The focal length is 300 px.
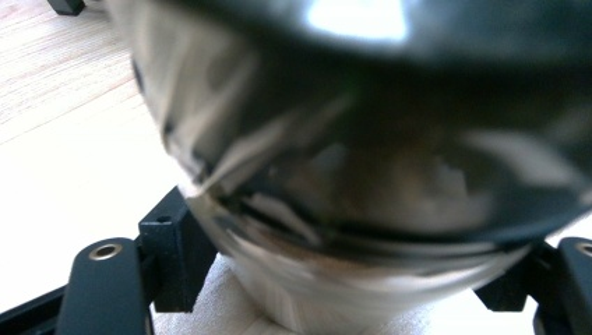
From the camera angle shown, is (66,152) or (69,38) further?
(69,38)

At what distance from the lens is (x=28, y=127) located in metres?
0.15

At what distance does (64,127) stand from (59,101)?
0.02m

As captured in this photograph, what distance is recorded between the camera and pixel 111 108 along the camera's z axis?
0.16m

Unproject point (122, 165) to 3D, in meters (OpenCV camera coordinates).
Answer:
(-0.079, -0.001, 0.137)

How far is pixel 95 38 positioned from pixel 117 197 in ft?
0.41

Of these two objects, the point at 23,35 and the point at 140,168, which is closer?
the point at 140,168

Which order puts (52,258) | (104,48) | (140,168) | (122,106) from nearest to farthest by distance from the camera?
(52,258) → (140,168) → (122,106) → (104,48)

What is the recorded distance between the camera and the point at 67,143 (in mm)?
143

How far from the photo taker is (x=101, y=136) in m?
0.15

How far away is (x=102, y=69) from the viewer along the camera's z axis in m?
0.17

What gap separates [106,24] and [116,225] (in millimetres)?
151

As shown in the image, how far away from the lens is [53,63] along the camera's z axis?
175mm

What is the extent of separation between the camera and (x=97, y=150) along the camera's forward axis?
0.14 m

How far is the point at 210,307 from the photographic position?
0.277 ft

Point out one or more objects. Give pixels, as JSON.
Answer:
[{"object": "shiny jar", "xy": [363, 173]}, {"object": "silver jar", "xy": [363, 210]}]

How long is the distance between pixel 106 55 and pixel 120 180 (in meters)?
0.10

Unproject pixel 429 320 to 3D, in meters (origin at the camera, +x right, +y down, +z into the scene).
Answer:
(0.038, 0.043, 0.085)
